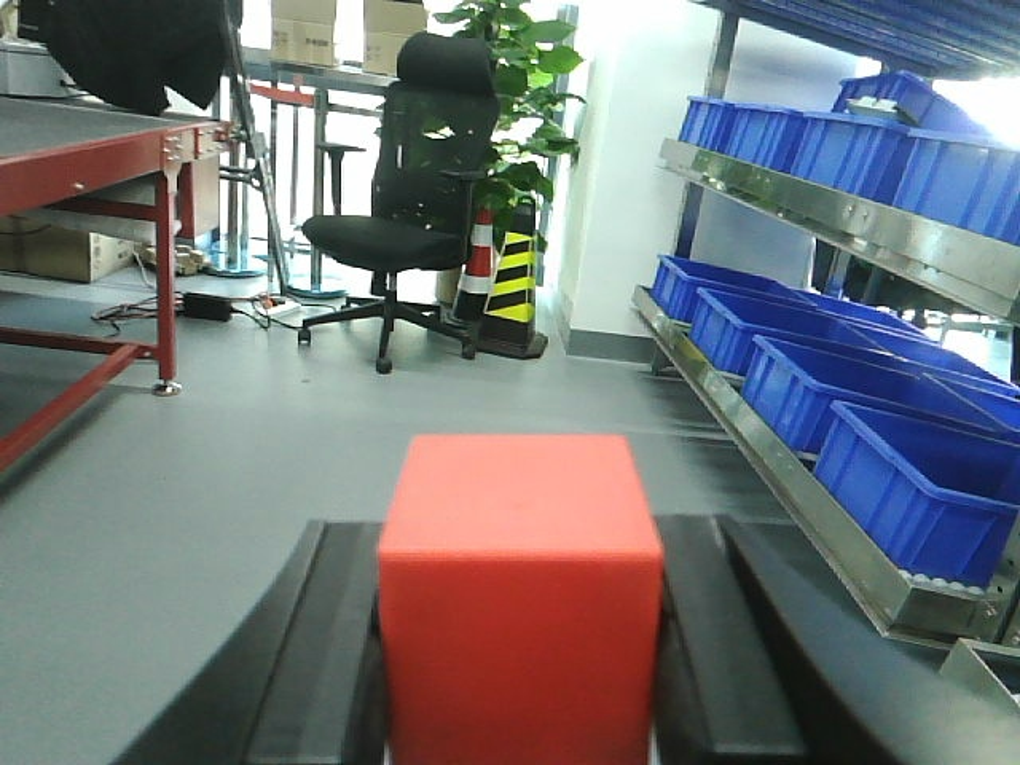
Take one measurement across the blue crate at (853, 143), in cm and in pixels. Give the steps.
Real size ≈ 14.5 cm
Edge pixels: (841, 189), (861, 117)
Size in the image = √((861 − 841)² + (189 − 117)²) = 75 px
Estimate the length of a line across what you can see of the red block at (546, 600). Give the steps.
Real size ≈ 3.1 cm
Edge pixels: (380, 600), (659, 600)
Size in the image = 659 − 380 = 279 px
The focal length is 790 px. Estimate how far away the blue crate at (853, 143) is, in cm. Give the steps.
Depth = focal length × real size ÷ size in the image = 790 × 14.5 ÷ 75 = 152.7 cm
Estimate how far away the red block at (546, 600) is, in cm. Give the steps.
Depth = focal length × real size ÷ size in the image = 790 × 3.1 ÷ 279 = 8.8 cm
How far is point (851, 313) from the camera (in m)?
2.79
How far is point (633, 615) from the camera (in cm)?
8.7
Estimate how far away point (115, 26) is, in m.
2.33
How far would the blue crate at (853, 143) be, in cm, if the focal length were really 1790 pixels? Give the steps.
Depth = focal length × real size ÷ size in the image = 1790 × 14.5 ÷ 75 = 346.1 cm
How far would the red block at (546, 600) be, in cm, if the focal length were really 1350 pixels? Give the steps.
Depth = focal length × real size ÷ size in the image = 1350 × 3.1 ÷ 279 = 15.0 cm
